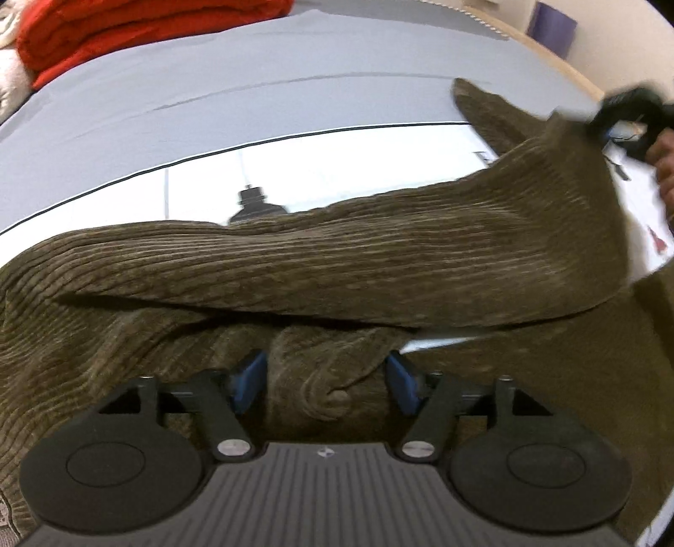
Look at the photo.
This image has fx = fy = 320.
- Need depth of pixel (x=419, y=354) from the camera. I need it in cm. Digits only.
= 16
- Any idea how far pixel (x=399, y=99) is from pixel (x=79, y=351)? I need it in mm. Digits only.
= 384
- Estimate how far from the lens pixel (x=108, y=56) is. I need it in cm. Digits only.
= 38
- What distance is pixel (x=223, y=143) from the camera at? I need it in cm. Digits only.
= 25
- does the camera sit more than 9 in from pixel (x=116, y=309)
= Nope.
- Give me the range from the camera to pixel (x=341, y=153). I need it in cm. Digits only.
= 25
